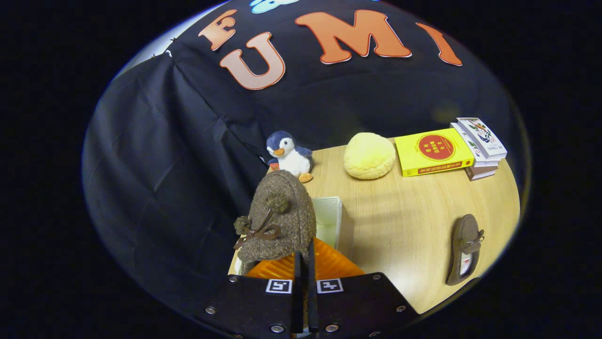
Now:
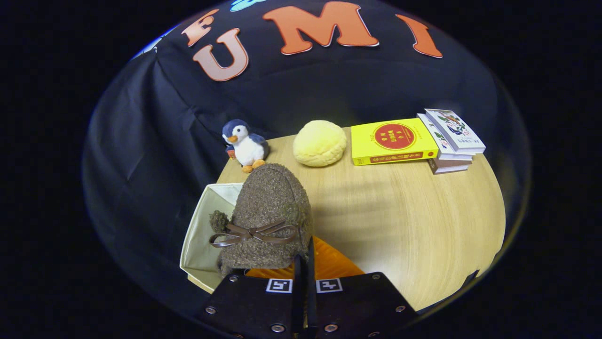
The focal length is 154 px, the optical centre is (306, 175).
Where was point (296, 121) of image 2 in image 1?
[336, 132]
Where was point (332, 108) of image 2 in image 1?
[372, 120]
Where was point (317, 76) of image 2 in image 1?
[357, 87]
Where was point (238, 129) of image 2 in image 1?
[285, 141]
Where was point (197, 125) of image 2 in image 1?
[229, 136]
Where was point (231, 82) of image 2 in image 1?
[266, 91]
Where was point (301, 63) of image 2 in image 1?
[339, 72]
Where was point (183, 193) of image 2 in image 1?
[216, 205]
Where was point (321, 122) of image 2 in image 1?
[369, 135]
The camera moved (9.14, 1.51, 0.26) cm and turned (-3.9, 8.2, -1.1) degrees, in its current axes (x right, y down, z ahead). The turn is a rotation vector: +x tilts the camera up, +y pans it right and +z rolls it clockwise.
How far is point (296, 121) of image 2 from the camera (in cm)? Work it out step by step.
Same point in image 1: (336, 132)
Lens distortion: too large to triangulate
Depth by eye: about 68.8 cm
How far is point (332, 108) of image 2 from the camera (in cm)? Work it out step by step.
Same point in image 1: (372, 120)
Lens distortion: too large to triangulate
Depth by eye: about 58.6 cm
